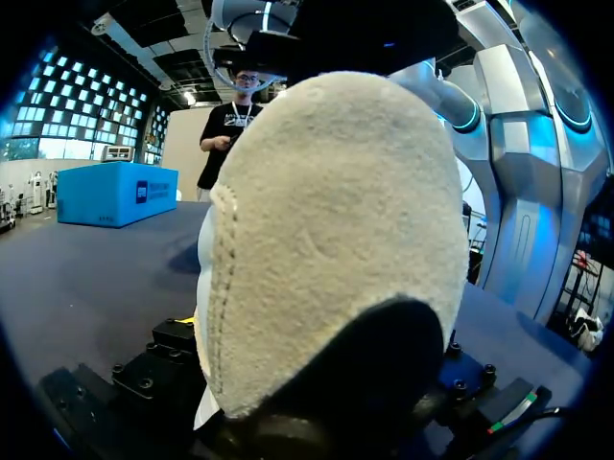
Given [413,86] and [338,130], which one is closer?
[338,130]

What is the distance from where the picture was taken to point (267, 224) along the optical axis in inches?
1.60

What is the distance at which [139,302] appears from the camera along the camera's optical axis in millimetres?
121

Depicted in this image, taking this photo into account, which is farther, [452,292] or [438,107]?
[438,107]

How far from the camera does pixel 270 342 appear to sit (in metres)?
0.04

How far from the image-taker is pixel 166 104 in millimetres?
3920

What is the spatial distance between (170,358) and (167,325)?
0.68 inches

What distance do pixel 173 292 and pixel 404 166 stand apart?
19.3cm

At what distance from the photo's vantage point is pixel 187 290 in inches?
6.32

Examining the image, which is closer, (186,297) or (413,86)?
(186,297)

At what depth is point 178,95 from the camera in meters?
3.90

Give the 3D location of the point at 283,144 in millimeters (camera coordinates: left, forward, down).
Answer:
(5, 42, -20)

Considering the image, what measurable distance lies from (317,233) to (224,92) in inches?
224.00

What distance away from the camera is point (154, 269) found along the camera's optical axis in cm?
18.2

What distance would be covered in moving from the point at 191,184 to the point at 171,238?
236.9 cm

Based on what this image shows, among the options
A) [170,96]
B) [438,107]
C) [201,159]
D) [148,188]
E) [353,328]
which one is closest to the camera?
[353,328]

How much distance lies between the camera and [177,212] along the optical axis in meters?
0.55

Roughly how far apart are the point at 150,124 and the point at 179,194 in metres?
4.39

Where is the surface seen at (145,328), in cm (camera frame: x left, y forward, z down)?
(11.1, 9.7, 6.5)

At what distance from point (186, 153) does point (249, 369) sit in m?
2.82

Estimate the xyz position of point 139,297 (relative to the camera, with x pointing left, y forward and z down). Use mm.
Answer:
(145, 127, 55)

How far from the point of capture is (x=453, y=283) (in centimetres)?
4.1

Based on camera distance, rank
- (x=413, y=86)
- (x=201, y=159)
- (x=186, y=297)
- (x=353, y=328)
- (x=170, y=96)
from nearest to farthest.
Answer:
1. (x=353, y=328)
2. (x=186, y=297)
3. (x=413, y=86)
4. (x=201, y=159)
5. (x=170, y=96)
